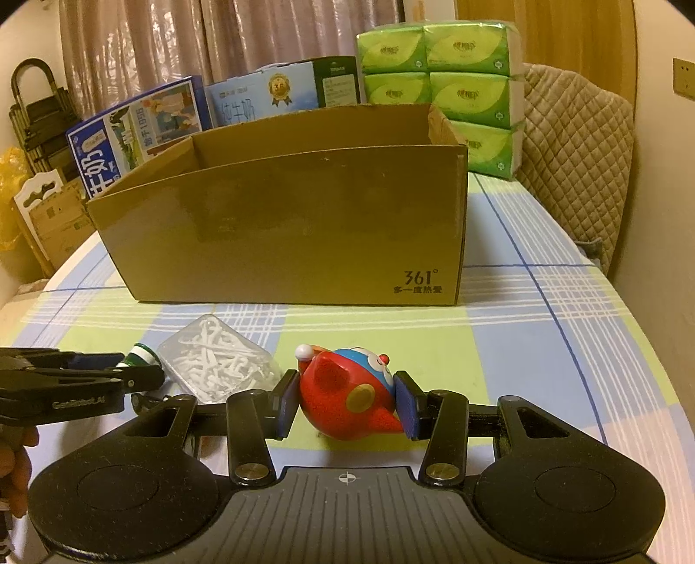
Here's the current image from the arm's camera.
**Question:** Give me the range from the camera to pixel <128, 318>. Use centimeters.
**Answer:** That's 29.2 cm.

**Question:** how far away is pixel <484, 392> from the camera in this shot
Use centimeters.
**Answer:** Depth: 18.6 cm.

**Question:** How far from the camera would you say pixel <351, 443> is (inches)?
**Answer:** Approximately 6.8 in.

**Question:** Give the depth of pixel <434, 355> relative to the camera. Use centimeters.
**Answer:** Approximately 21.6 cm.

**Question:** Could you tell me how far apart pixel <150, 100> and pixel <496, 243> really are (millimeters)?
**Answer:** Around 576 mm.

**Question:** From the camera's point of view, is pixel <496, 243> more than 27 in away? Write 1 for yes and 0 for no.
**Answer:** 0

